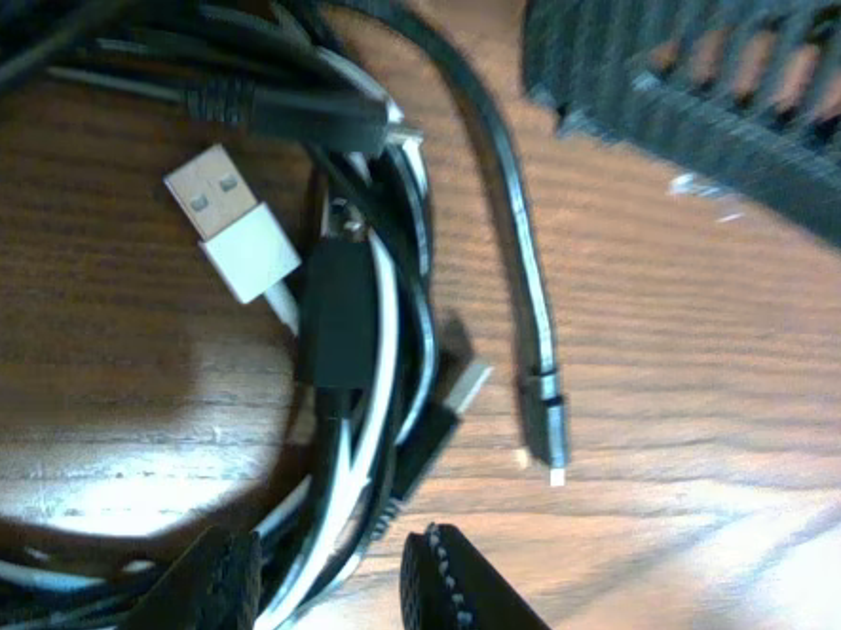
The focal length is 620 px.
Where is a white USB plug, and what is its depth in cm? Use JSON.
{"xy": [245, 243], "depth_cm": 11.3}
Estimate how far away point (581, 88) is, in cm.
8.0
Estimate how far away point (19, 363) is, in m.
0.10
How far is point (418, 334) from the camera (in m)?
0.12
